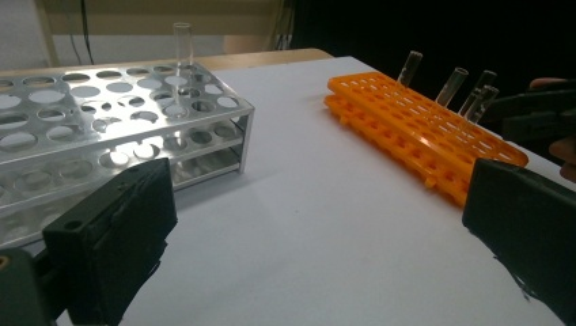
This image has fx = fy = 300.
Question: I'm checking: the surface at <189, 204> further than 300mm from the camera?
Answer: no

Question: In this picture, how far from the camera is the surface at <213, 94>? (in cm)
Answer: That's 25cm.

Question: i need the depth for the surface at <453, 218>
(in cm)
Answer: The camera is 31cm from the surface at <453, 218>.

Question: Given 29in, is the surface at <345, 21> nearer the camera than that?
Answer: no

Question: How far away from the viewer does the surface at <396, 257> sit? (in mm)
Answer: 255mm.

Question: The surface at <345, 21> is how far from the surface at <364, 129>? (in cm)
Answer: Around 120cm, point to point.

